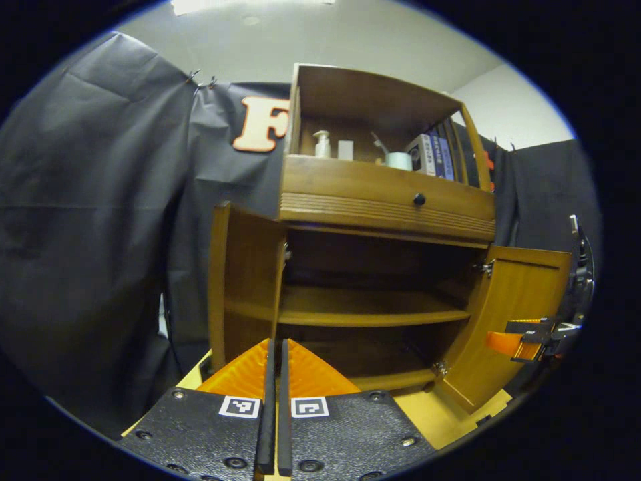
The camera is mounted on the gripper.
- the spot at 342,95 camera range (millimeters): 597
- nearer item, the cup @ 398,159 vs the spot at 320,214: spot at 320,214
- the wooden shoe cabinet @ 382,206 depth (millimeters): 404
- farther from viewpoint the spot at 350,367 vs the black knob @ 418,198: spot at 350,367
- sensor-to-spot at 121,243 distance (millimeters): 421
